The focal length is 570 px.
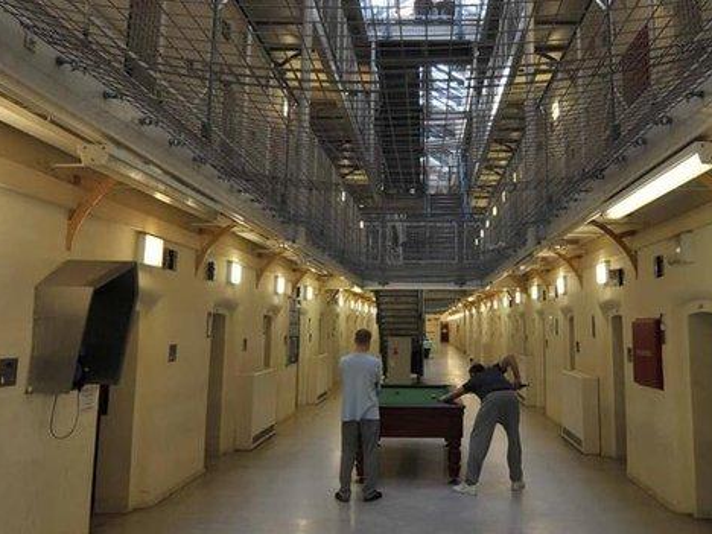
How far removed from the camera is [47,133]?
274 cm

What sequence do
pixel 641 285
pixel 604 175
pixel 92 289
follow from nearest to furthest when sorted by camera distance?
pixel 92 289 → pixel 604 175 → pixel 641 285

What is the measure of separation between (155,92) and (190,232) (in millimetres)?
1922

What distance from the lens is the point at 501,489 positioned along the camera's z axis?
17.6 ft

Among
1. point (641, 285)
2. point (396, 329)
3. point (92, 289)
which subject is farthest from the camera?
point (396, 329)

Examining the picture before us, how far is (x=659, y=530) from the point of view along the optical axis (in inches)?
167

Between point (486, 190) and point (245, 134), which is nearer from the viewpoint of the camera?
point (245, 134)

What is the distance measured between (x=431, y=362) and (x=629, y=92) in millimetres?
17704

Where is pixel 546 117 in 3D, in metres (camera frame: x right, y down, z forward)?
(2.00, -1.56, 5.85)

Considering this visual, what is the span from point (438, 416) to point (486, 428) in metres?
0.58

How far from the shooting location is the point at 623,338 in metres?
6.20

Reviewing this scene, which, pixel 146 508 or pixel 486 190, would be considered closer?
pixel 146 508

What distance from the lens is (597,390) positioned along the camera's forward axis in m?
6.70

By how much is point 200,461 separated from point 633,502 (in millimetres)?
4227

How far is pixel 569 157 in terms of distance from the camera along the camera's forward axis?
7.06m

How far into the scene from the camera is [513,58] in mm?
6943

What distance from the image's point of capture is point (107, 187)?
358 cm

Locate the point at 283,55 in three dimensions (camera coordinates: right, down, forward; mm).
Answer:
(-1151, -3400, 9232)

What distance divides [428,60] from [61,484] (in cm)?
362

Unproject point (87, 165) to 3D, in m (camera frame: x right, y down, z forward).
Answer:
(-1.26, -0.48, 2.76)

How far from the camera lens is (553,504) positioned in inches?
192

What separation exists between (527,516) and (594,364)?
9.75 ft

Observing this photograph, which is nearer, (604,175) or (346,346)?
(604,175)
